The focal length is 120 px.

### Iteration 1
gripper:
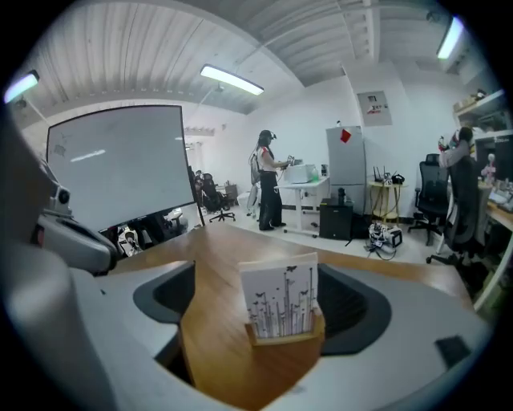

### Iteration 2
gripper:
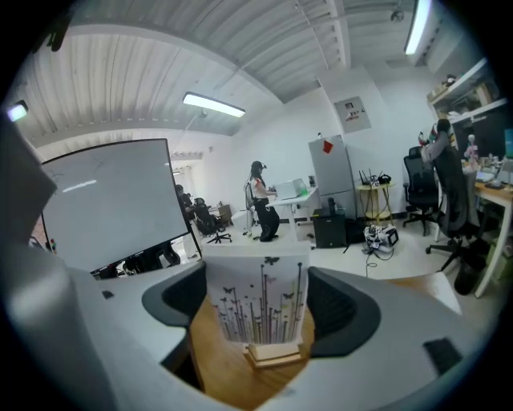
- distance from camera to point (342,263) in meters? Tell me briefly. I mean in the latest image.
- Close to 1.14 metres.
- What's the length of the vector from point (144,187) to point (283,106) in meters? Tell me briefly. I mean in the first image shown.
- roughly 3.00 metres
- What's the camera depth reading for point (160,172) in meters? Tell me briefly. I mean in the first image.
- Roughly 0.80 metres.
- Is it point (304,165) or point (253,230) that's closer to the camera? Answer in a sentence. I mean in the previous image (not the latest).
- It looks like point (304,165) is nearer.
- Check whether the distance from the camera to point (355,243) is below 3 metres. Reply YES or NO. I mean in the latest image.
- YES.
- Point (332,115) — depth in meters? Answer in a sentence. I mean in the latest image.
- Its depth is about 1.74 metres.
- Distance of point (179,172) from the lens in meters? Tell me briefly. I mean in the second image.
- 4.70 metres.
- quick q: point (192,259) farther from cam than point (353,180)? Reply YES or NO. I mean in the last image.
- YES.
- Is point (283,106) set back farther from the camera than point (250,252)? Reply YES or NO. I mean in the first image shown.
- YES.
